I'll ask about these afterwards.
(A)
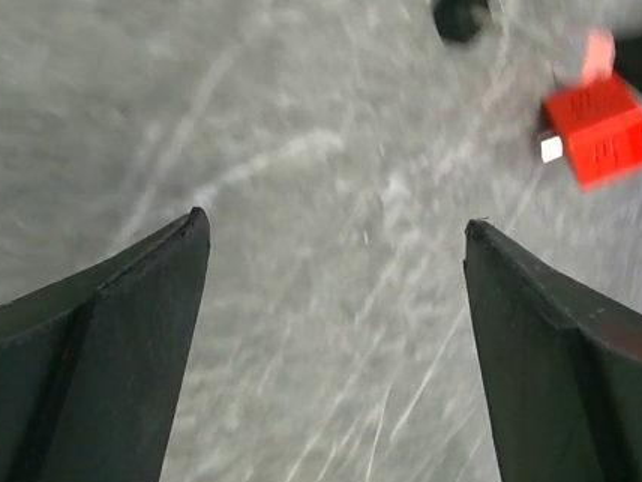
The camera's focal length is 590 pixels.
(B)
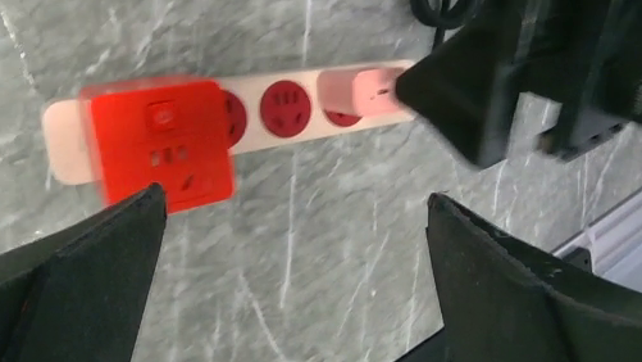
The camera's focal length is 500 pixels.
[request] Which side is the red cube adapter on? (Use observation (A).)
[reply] Right
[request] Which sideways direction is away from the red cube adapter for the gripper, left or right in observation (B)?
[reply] Right
